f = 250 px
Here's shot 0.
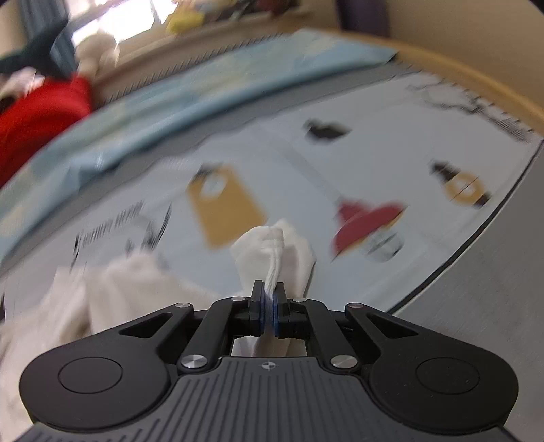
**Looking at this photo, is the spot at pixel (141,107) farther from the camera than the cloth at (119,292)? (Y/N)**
Y

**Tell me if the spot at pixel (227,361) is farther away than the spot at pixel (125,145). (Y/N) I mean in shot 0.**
N

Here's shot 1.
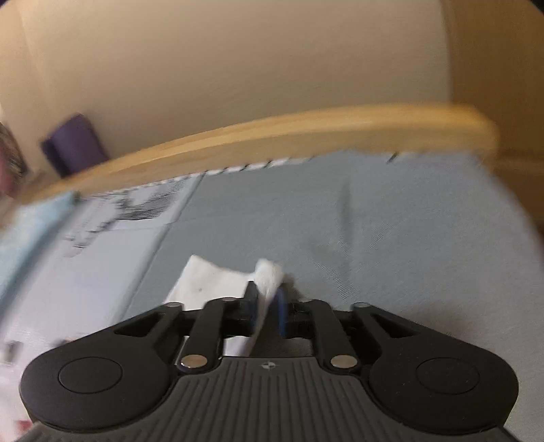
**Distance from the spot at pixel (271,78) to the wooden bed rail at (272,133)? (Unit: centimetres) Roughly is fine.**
Around 44 centimetres

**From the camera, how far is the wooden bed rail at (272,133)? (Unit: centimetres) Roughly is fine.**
Around 30 centimetres

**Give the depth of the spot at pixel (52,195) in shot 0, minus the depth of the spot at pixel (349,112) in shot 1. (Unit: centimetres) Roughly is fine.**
6 centimetres

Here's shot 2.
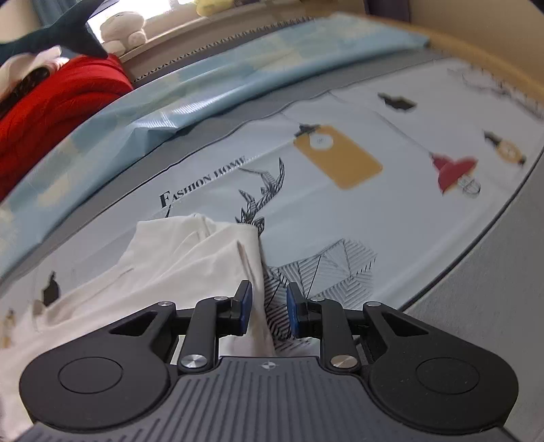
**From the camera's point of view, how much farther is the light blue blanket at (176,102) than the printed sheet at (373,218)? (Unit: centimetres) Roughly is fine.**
Around 24 centimetres

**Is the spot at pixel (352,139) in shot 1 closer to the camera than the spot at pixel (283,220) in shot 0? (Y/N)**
N

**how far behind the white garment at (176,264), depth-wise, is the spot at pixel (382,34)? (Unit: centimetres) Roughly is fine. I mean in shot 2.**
Around 29 centimetres

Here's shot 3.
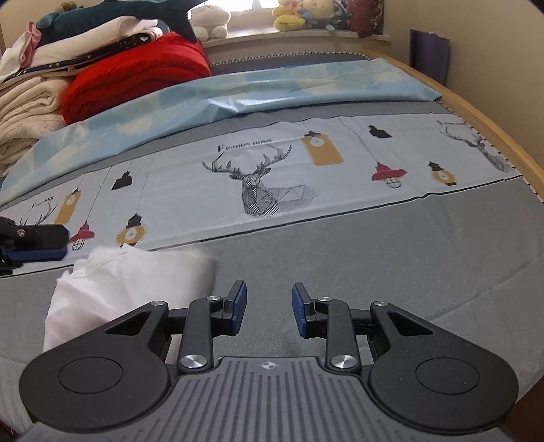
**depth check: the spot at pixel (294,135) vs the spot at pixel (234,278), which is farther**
The spot at pixel (294,135)

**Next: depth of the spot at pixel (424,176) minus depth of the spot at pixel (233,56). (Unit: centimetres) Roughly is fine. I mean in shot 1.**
Around -37 centimetres

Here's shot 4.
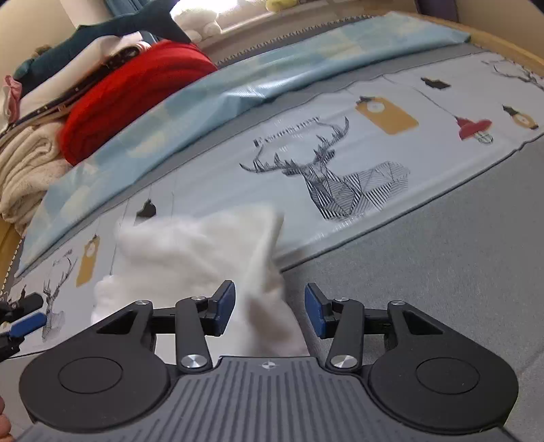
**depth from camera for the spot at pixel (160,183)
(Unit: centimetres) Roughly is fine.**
Around 48 centimetres

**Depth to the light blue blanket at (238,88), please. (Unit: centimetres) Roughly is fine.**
Around 56 centimetres

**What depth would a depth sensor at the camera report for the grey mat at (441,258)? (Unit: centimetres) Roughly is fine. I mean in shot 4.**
Around 19 centimetres

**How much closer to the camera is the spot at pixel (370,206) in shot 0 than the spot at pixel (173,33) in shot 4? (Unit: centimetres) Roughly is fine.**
43 centimetres

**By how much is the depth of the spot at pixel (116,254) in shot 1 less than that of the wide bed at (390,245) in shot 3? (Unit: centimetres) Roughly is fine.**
6 centimetres

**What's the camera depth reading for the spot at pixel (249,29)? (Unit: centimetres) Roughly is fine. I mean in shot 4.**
Around 91 centimetres

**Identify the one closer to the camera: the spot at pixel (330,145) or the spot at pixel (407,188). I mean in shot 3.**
The spot at pixel (407,188)

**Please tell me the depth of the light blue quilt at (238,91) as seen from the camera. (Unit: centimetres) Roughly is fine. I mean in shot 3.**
Around 72 centimetres

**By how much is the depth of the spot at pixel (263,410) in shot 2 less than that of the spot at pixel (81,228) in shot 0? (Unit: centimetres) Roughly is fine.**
26 centimetres

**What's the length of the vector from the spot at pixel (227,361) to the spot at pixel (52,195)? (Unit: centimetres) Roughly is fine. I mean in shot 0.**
Around 51 centimetres

